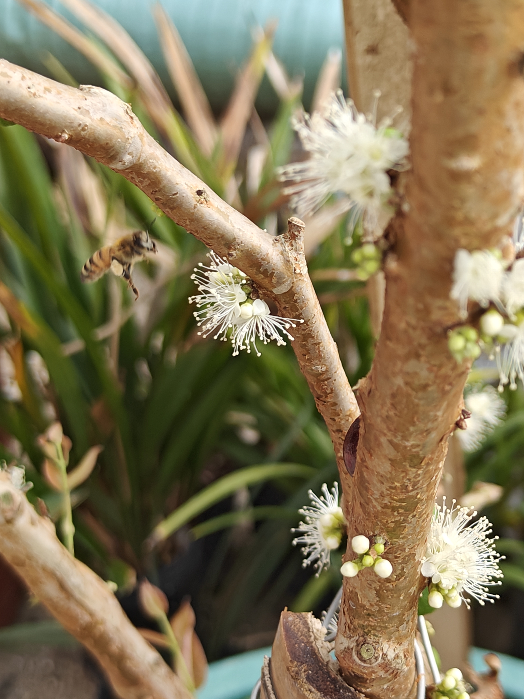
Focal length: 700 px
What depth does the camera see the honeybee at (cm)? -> 12.3 cm
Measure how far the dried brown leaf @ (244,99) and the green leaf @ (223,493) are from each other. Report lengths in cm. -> 14.0 cm
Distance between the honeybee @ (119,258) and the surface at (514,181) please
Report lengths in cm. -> 7.4 cm
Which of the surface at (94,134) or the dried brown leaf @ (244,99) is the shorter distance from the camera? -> The surface at (94,134)
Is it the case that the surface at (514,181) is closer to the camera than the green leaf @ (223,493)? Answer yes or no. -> Yes
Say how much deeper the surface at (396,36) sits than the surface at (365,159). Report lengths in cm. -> 4.4 cm
